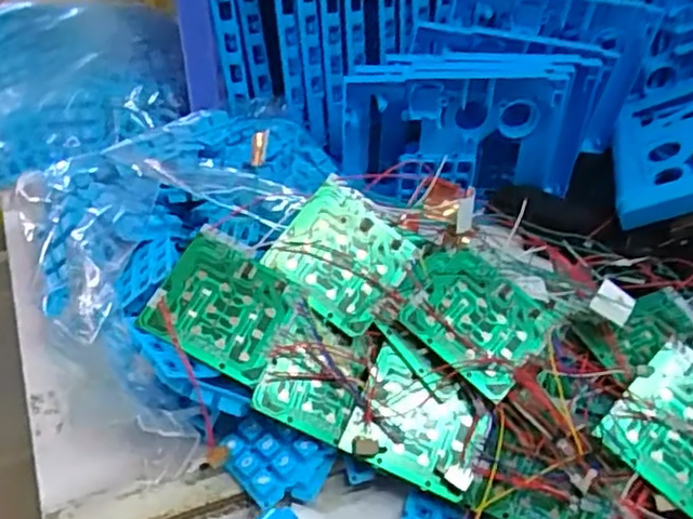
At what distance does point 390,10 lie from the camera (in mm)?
575

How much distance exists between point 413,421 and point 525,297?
3.94 inches

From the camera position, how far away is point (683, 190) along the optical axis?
506 millimetres

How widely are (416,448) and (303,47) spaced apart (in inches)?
13.24

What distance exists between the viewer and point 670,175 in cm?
52.3

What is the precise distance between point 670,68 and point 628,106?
0.174 ft

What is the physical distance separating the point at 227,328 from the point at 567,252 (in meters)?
0.23

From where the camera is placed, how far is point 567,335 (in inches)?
16.64

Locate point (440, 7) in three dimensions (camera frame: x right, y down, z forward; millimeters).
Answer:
(75, -201, 575)

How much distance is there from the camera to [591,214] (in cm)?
55.9

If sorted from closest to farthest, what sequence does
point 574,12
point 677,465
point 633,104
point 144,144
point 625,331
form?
point 677,465
point 625,331
point 144,144
point 574,12
point 633,104

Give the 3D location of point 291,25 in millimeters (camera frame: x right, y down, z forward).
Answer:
(-42, -180, 554)

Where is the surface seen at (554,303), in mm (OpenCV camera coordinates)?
(124, 26, 431)

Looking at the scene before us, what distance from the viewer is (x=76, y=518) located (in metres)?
0.37

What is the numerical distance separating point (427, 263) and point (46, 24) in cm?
44.8

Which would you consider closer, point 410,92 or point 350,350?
point 350,350

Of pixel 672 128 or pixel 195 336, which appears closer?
pixel 195 336

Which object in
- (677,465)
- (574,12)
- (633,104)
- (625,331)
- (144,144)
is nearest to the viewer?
(677,465)

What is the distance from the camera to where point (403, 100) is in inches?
21.04

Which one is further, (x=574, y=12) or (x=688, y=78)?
(x=688, y=78)

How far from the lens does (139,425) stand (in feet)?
1.36

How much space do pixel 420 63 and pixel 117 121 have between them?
0.25 meters

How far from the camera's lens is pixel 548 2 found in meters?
0.56
